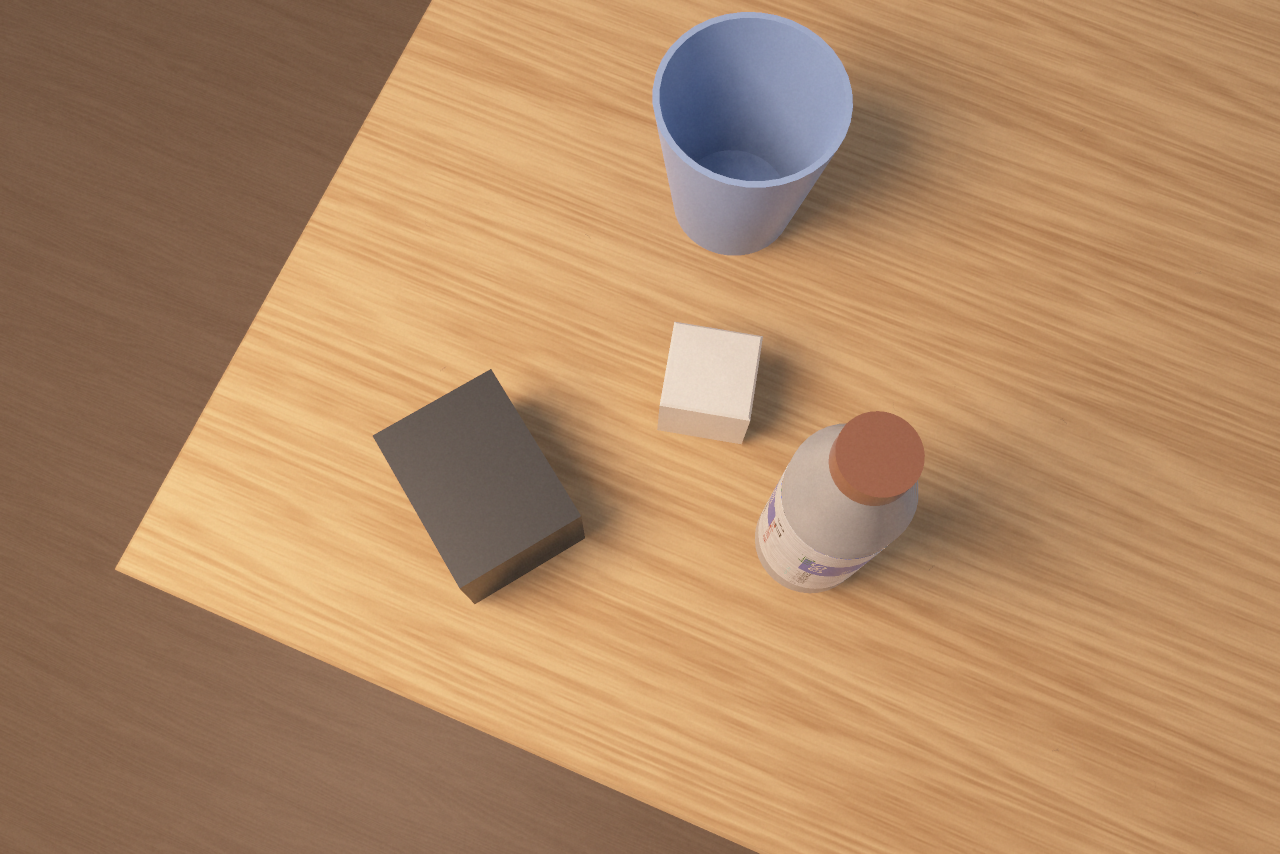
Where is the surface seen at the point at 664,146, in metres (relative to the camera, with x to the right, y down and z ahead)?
(0.011, -0.122, 0.487)

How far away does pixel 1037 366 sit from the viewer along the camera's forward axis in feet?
1.801

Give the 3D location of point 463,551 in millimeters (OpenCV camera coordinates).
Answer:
(-74, 52, 469)

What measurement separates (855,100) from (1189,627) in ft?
1.007

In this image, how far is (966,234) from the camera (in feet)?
1.865

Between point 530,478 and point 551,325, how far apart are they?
0.103 metres

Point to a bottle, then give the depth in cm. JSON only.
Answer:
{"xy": [840, 501], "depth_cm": 39.3}

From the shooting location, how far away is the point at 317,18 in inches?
54.67

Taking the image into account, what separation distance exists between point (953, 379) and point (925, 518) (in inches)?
2.81

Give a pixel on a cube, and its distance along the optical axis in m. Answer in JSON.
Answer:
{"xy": [709, 383], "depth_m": 0.501}

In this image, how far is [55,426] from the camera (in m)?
1.236

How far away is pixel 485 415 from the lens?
0.486 metres

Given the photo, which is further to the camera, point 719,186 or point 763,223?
point 763,223

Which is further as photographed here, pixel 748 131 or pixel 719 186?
pixel 748 131

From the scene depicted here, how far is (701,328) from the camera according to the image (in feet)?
1.668

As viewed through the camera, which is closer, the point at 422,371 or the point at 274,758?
the point at 422,371

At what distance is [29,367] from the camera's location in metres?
1.255

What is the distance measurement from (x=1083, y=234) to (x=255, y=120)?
42.20 inches

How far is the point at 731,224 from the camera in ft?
1.699
